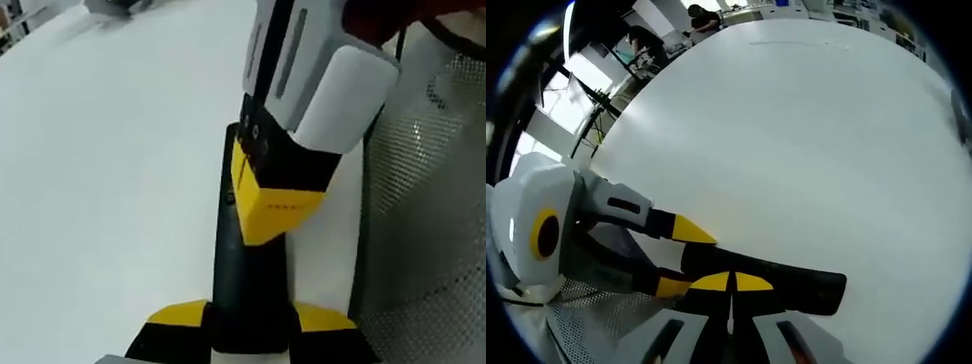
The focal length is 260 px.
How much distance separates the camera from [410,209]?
14.6cm

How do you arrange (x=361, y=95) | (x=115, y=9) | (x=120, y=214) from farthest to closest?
(x=115, y=9), (x=120, y=214), (x=361, y=95)

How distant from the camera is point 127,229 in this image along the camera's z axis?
159mm

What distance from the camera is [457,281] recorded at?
9.7cm

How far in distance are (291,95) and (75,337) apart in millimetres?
178

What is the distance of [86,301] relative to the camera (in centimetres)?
12.9

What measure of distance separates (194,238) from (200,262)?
16 mm

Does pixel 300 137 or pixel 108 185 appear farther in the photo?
pixel 108 185

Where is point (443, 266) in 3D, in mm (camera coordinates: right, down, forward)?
(114, 50, 109)

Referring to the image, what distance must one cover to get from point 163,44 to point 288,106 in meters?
0.334

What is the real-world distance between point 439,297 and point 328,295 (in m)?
0.067

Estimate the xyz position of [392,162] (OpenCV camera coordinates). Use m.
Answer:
(0.115, -0.015, 0.173)

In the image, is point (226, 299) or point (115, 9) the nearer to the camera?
point (226, 299)

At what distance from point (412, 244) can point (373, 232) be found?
3.1 cm

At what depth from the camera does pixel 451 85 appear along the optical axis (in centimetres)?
13.4

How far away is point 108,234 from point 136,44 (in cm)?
31.3

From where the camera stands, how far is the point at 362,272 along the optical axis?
0.481ft

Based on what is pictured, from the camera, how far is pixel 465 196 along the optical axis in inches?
4.34

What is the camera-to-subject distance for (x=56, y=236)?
0.509 ft

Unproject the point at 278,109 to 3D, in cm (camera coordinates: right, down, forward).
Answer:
(1.1, -2.2, 7.4)

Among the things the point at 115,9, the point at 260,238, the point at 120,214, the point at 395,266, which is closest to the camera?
the point at 260,238

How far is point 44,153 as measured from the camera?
0.206 meters

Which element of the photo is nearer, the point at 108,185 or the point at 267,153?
the point at 267,153
